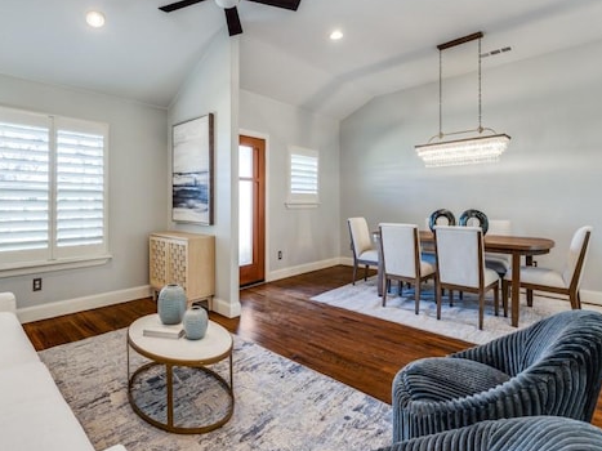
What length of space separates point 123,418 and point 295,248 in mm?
3945

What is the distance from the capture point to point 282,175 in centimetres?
530

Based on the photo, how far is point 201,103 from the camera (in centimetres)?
363

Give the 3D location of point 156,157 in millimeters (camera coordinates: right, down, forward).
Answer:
(-1870, -876, 4025)

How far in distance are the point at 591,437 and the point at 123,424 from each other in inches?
79.5

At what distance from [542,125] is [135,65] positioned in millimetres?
5052

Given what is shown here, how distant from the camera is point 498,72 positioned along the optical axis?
486cm

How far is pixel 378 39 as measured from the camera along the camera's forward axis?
4.02 metres

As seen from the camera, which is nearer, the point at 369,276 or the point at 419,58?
the point at 419,58

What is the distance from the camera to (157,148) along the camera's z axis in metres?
4.02

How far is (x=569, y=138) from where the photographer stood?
4499 mm

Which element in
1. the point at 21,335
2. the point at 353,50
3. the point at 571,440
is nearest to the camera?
the point at 571,440

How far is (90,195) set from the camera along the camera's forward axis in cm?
343

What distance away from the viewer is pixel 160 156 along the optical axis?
406 centimetres

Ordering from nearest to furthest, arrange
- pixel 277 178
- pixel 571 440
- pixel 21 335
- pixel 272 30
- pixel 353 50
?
pixel 571 440, pixel 21 335, pixel 272 30, pixel 353 50, pixel 277 178

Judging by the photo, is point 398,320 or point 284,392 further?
point 398,320

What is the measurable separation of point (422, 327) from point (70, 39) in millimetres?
4353

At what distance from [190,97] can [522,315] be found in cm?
442

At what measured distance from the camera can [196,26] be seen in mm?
3152

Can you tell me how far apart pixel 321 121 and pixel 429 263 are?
3151 mm

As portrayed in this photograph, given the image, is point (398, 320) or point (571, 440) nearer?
point (571, 440)

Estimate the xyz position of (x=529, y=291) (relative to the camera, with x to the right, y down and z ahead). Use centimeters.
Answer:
(252, 71, 420)

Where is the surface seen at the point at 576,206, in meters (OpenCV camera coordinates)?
(3.31, -0.27, 4.53)
